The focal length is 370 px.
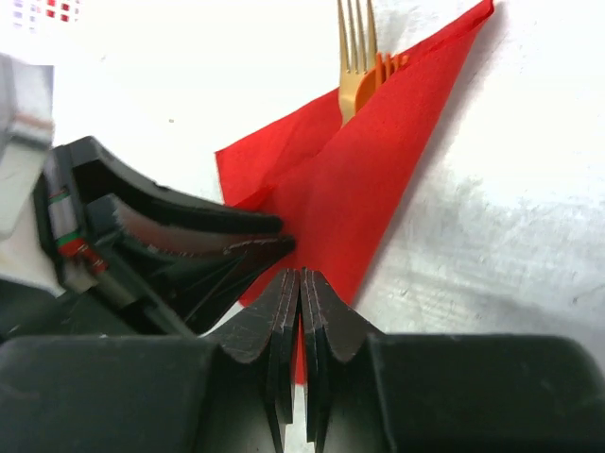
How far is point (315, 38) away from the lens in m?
0.220

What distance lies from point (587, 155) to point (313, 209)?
12.8 cm

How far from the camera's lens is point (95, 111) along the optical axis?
0.466 metres

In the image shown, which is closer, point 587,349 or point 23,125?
point 23,125

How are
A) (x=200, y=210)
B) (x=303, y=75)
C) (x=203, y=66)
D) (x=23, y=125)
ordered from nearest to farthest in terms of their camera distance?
(x=23, y=125) < (x=200, y=210) < (x=303, y=75) < (x=203, y=66)

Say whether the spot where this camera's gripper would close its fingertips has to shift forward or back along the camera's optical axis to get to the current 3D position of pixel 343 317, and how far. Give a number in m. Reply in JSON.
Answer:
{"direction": "back", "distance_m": 0.059}

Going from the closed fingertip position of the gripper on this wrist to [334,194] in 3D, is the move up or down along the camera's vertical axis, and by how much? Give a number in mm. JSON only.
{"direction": "up", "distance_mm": 35}

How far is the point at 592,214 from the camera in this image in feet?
0.440

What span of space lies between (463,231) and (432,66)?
0.073 m

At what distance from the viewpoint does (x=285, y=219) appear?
23.6 cm

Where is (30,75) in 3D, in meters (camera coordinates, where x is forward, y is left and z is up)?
(0.102, 0.075, 0.042)

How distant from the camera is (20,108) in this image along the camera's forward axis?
0.298 feet

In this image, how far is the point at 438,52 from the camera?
0.156 metres

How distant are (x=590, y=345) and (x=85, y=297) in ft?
0.615

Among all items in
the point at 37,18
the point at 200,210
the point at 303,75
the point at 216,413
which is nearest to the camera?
the point at 216,413

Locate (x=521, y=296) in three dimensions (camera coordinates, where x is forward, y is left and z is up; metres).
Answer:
(0.151, -0.090, -0.029)

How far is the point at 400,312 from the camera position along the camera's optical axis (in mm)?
189

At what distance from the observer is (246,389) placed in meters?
0.048

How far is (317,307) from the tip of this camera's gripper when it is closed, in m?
0.051

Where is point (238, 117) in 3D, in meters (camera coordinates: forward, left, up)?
(0.272, 0.045, 0.079)

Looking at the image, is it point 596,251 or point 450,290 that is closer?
point 596,251

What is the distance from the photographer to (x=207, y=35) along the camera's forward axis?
29.5 centimetres

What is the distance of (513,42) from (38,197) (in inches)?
7.75

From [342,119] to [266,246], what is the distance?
8.3 centimetres

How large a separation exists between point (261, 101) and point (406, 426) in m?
0.248

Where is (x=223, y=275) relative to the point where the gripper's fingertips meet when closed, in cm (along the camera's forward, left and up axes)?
(4.9, 3.8, -0.8)
